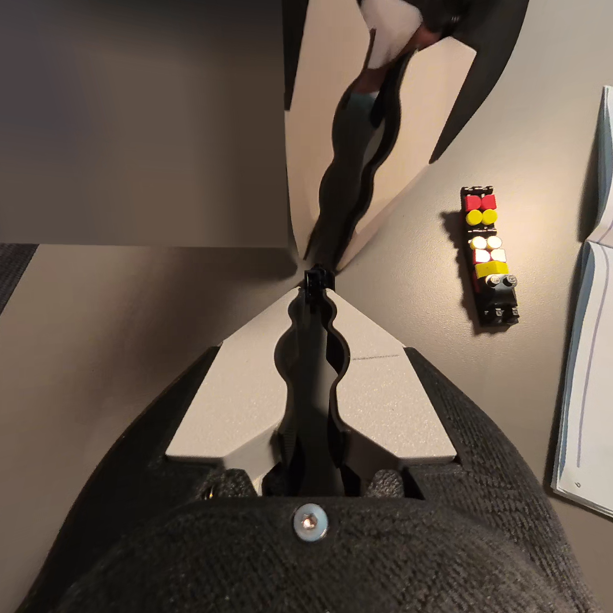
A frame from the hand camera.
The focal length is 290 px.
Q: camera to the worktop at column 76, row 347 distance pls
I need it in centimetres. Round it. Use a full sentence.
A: Looking through the camera, the worktop at column 76, row 347 is about 15 centimetres away.
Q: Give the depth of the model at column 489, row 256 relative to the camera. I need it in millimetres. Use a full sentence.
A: The estimated depth of the model at column 489, row 256 from the camera is 154 millimetres.
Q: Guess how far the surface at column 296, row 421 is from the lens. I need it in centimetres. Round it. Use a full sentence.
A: The camera sees the surface at column 296, row 421 at a depth of 14 centimetres.
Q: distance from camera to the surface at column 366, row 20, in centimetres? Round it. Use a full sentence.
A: The range from the camera to the surface at column 366, row 20 is 13 centimetres.
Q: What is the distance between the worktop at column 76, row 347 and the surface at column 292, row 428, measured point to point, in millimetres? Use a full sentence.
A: Measured point to point, the worktop at column 76, row 347 and the surface at column 292, row 428 are 119 millimetres apart.
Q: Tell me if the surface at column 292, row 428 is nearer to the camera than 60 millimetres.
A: nope
